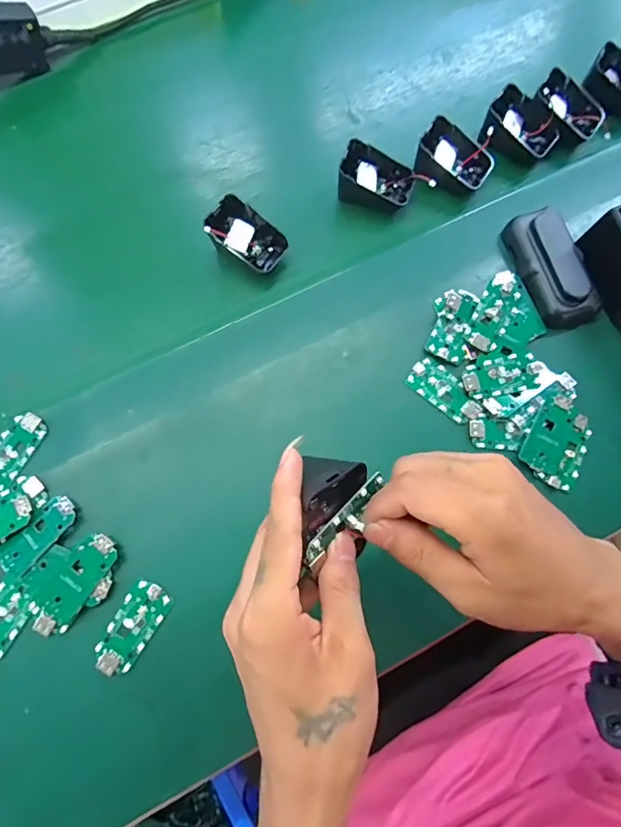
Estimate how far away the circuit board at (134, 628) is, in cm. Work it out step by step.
Opposite edges: (160, 585), (101, 673)
Physical span ≈ 7.6 cm
Span in the image = √((160 - 101)² + (673 - 585)²) = 106 px
Focal length ≈ 460 px
Distance from the camera = focal length × physical span / span in the image = 460 × 7.6 / 106 = 33.0 cm
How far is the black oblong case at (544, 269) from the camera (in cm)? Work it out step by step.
Opposite edges: (522, 214), (582, 325)
Physical span ≈ 10.9 cm
Span in the image = √((582 - 522)² + (325 - 214)²) = 126 px
Distance from the camera = focal length × physical span / span in the image = 460 × 10.9 / 126 = 39.8 cm
